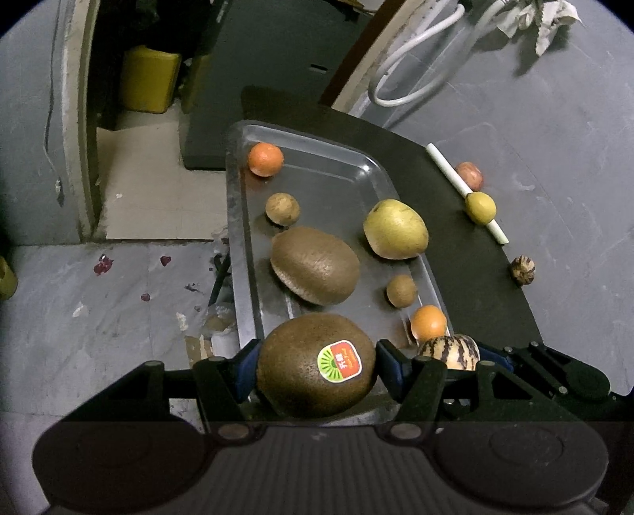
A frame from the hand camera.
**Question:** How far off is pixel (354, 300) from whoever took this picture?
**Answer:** 24.4 cm

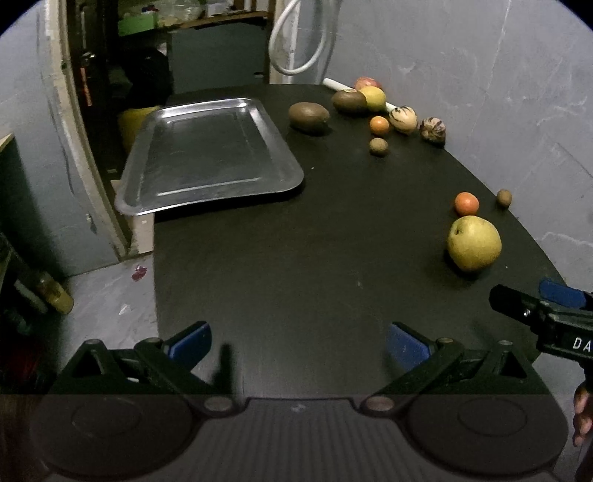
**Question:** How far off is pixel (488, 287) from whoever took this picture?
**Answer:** 23.2 cm

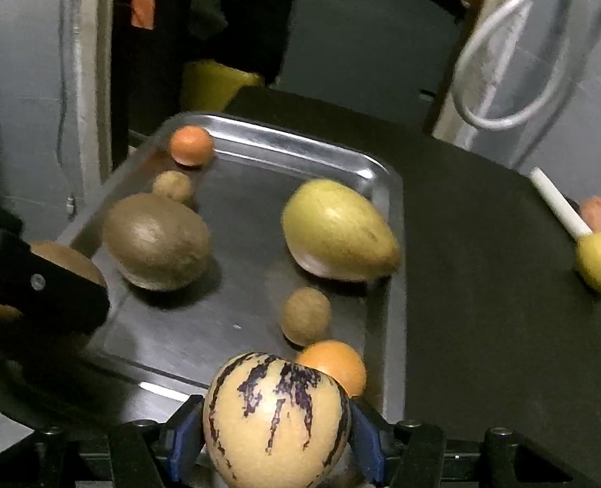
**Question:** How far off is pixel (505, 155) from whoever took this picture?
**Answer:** 73.0 cm

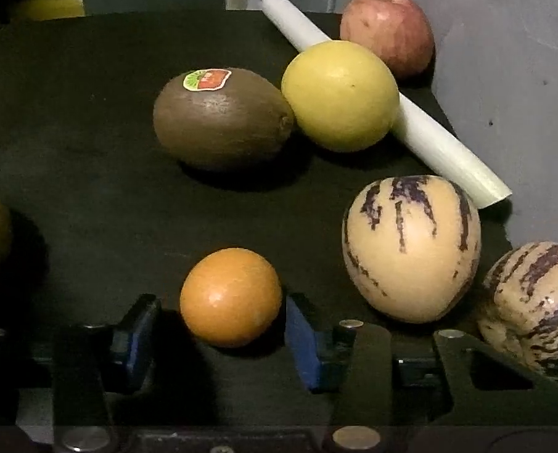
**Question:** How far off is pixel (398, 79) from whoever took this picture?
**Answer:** 29.1 cm

